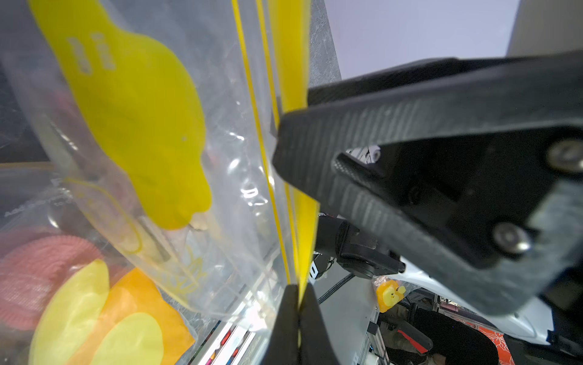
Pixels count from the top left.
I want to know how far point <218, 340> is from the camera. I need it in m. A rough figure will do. 0.24
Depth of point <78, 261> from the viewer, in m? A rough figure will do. 0.12
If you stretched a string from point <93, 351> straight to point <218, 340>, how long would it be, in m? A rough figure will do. 0.15
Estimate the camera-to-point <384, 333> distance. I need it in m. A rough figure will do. 0.74
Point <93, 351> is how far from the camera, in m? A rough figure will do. 0.12
